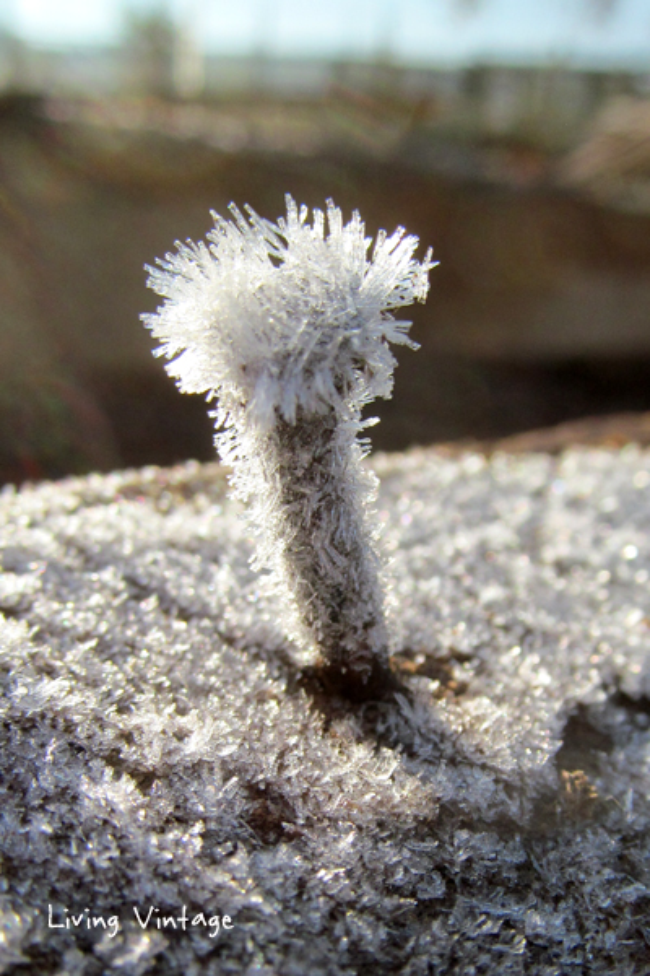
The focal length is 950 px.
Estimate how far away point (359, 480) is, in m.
0.06
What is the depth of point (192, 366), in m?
0.05
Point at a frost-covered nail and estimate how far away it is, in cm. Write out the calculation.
Pixel: (299, 402)
Endpoints: (270, 222), (348, 695)
Span in the image = √((348 - 270)² + (695 - 222)²) = 479 px
True span ≈ 2.6 cm
Depth = focal length · true span / span in the image = 950 · 2.6 / 479 = 5.2 cm
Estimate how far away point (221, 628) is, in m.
0.07
